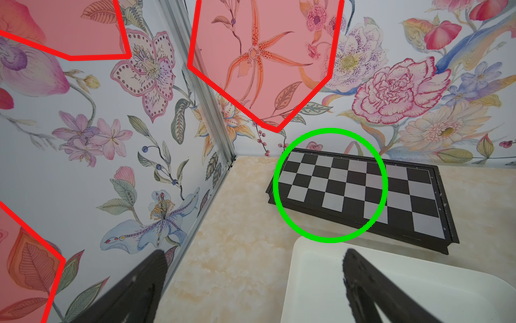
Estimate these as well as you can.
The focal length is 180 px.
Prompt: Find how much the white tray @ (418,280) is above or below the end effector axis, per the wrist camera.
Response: Down 7.3 in.

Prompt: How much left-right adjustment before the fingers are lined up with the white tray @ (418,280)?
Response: Right 9.6 in.

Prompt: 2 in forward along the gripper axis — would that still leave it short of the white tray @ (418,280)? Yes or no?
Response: Yes.

